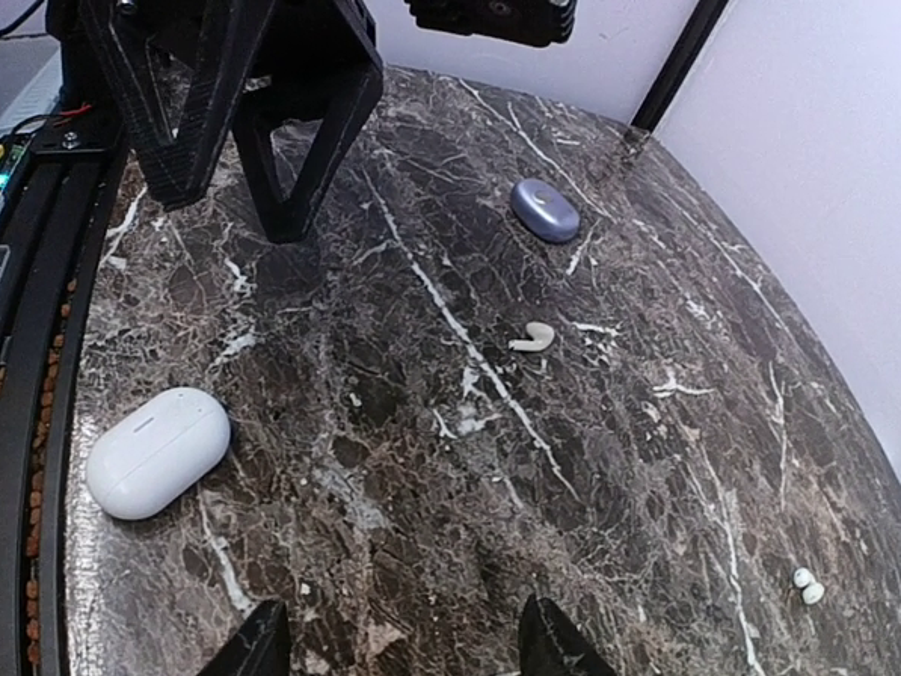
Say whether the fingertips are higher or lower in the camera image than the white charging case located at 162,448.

Lower

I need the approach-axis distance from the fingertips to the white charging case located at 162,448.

About 8.9 centimeters

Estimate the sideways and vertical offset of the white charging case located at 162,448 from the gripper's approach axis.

Left by 9.4 centimeters, down by 2.1 centimeters

